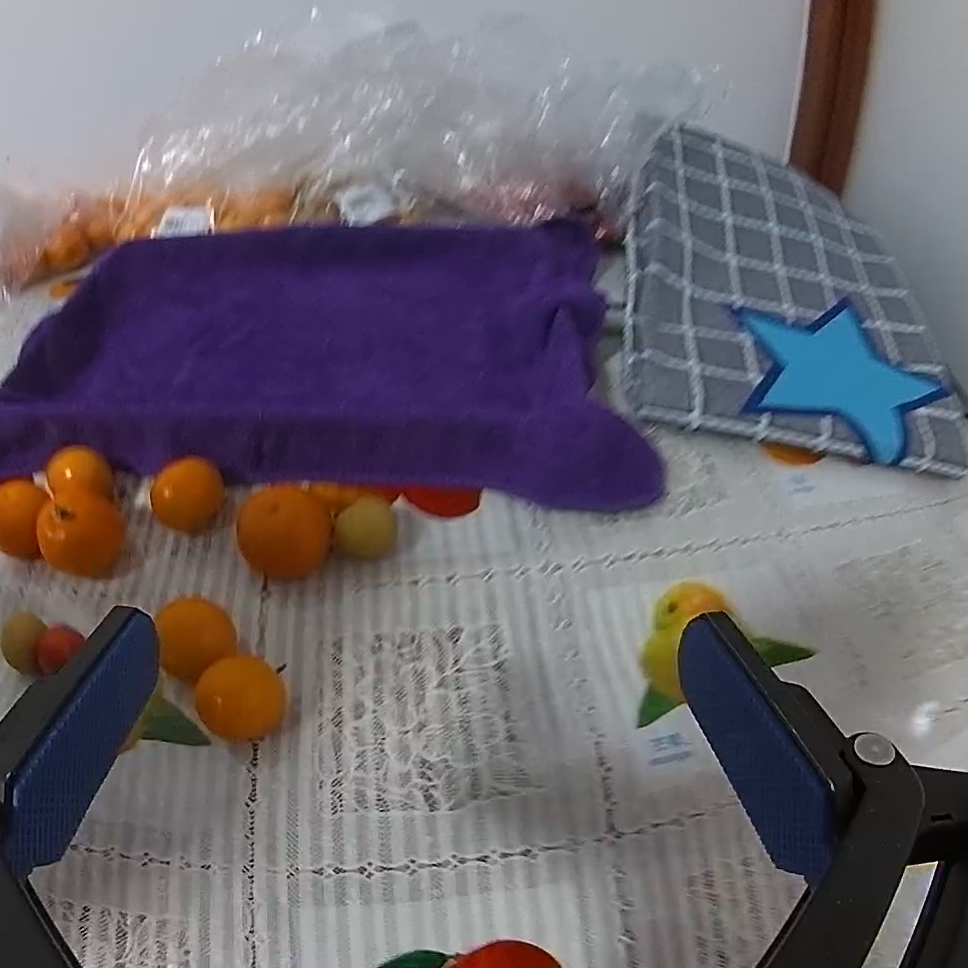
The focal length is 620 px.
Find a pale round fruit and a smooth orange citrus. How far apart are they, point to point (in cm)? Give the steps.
Pale round fruit: at (364, 531), depth ≈ 25.6 cm
Smooth orange citrus: at (281, 526), depth ≈ 24.7 cm
Gap in the image plane ≈ 3.4 cm
Depth gap = 25.6 − 24.7 = 0.9 cm
Total distance = √(gap in the image plane² + depth gap²) = √(3.4² + 0.9²) = 3.5 cm
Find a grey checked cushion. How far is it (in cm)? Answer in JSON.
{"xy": [726, 227], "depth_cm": 40.7}
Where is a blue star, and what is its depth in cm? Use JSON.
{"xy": [826, 363], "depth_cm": 32.6}
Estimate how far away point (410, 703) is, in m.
0.217
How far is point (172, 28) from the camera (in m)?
0.456
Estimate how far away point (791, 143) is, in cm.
55.4
